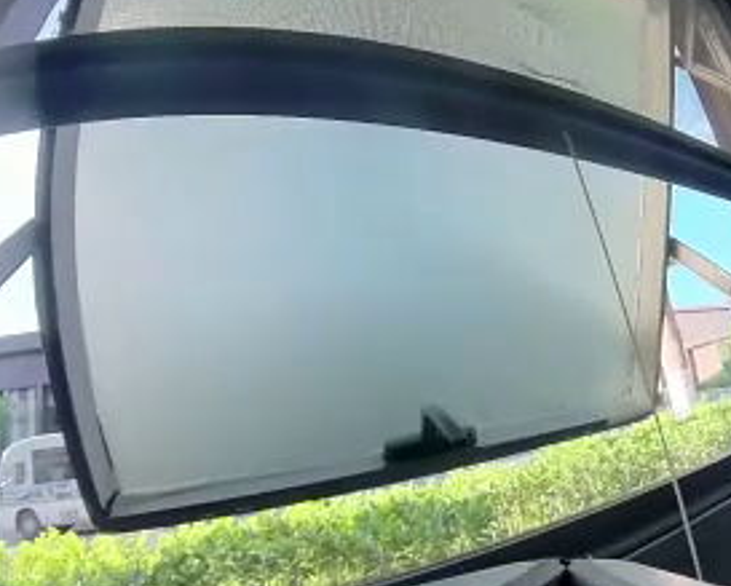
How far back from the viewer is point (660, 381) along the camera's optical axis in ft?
1.717

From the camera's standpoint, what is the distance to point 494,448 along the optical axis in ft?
1.608

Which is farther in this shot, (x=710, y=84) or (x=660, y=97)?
(x=660, y=97)

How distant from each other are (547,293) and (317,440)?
35.7 cm

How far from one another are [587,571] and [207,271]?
0.458m

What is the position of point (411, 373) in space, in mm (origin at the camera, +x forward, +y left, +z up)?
(498, -52, -97)

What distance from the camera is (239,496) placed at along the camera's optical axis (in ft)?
1.479

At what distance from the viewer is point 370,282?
0.493 metres

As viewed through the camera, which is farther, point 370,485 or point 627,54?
point 627,54

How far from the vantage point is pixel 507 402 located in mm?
514

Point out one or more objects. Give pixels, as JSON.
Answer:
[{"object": "bar", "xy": [365, 86]}]

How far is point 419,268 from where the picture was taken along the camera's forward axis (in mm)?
503

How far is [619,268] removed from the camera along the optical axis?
54.7cm

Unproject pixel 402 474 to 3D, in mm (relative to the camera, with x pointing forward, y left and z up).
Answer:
(468, -33, -216)

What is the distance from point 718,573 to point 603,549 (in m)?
0.090

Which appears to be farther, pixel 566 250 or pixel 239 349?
pixel 566 250

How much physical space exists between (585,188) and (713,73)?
0.283 m

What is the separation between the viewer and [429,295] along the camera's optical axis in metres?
0.504
